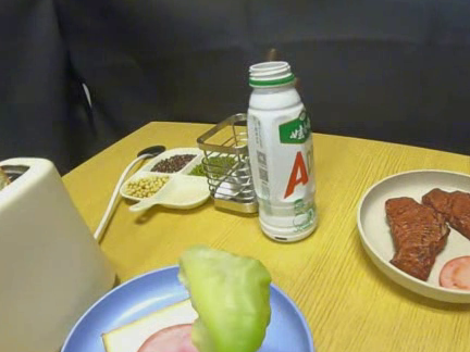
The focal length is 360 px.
[request] Horizontally in the photo, is the path from the beige plate at pixel 407,185 to the white bottle at pixel 276,116 to the right or to the left?
[reply] Left
[request] Estimate the width of the white bottle at pixel 276,116: is it below 7.9 centimeters?
[reply] Yes
[request] Which direction on screen, down or up, brings the white bottle at pixel 276,116 to the beige plate at pixel 407,185?
[reply] Down
